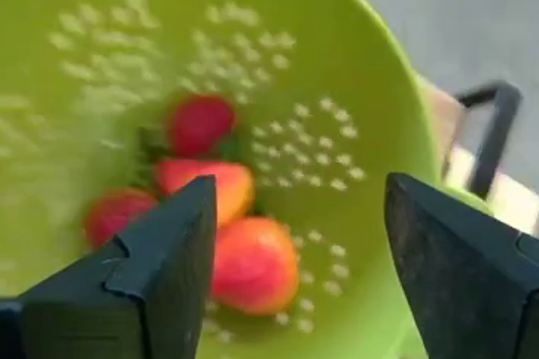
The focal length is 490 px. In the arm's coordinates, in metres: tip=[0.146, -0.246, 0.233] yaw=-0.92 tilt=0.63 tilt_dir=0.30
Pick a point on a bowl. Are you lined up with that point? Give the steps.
Bowl: pixel (15, 151)
Spot straight below the gripper: (249, 213)
Gap right in the picture: about -0.078 m
Gap up in the picture: about 0.019 m
Picture right, in the arm's axes = (cos(yaw), sin(yaw)) = (cos(-0.92), sin(-0.92)) = (0.606, -0.796)
Picture up, in the arm's axes = (-sin(yaw), cos(yaw)) = (0.796, 0.606)
Move = gap right * picture right + gap up * picture up = -0.078 * (0.606, -0.796) + 0.019 * (0.796, 0.606) = (-0.032, 0.074) m
New position = tip + move = (0.146, -0.246) + (-0.032, 0.074) = (0.114, -0.172) m
Distance to move = sqrt((-0.032)^2 + 0.074^2) = 0.081 m
Lined up (within 0.02 m)? 0.081 >= 0.02, so no
